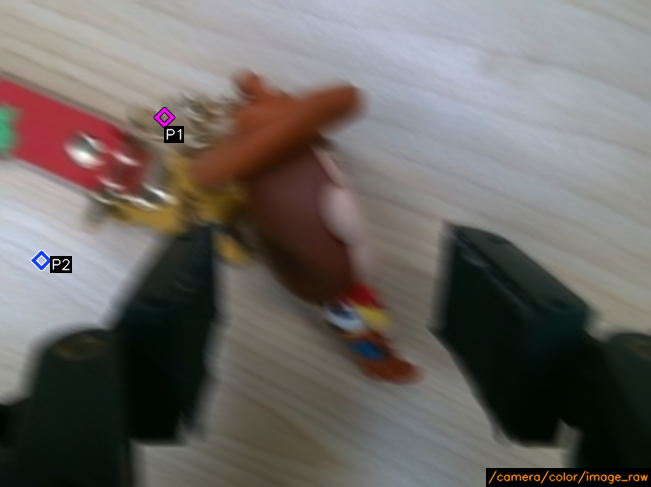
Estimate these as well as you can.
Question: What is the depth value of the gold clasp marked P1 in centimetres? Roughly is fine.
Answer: 12 cm

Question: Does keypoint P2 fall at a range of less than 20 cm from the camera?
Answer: Yep

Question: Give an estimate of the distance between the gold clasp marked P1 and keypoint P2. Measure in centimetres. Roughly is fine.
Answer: 5 cm

